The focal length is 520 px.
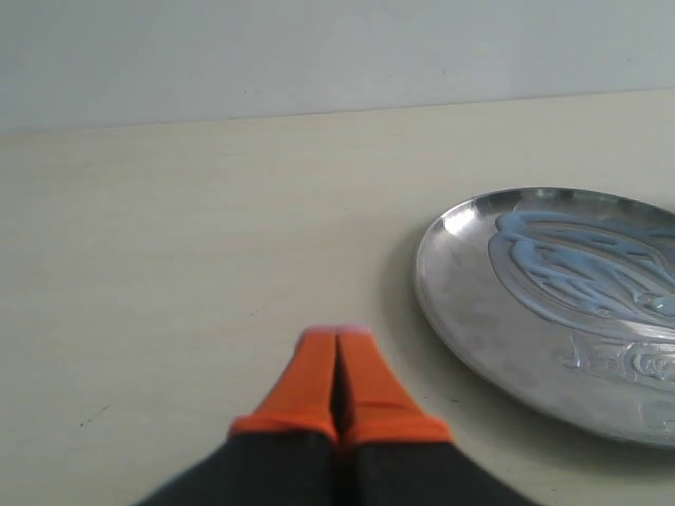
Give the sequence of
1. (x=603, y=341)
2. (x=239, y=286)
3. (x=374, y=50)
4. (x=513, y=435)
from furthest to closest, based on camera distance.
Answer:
(x=374, y=50), (x=239, y=286), (x=603, y=341), (x=513, y=435)

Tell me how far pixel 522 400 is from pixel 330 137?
39.2 cm

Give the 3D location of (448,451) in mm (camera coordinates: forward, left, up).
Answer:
(74, -16, -31)

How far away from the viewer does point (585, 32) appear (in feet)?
2.19

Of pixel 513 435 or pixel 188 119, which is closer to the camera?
pixel 513 435

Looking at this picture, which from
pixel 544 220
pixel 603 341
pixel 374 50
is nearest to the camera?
pixel 603 341

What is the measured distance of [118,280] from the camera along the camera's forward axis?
40.8cm

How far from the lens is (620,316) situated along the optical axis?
0.36 m

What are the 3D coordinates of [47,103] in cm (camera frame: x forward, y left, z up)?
(60.6, 33.1, 14.6)

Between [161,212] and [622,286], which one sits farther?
[161,212]

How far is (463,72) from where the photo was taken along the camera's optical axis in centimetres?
67.8

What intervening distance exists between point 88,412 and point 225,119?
1.388 feet

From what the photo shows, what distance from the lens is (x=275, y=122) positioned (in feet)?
2.12

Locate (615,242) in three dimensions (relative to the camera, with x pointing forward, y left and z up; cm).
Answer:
(42.9, -23.0, -1.1)

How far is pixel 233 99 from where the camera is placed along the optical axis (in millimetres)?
641

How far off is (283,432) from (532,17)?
0.69 m

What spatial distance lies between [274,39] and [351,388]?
57.9 centimetres

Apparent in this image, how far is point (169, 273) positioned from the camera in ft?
1.36

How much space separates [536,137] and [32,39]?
56.3 centimetres

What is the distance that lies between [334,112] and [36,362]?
17.84 inches

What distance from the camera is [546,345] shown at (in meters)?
0.34

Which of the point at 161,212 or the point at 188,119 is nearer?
the point at 161,212

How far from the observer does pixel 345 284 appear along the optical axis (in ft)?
1.31
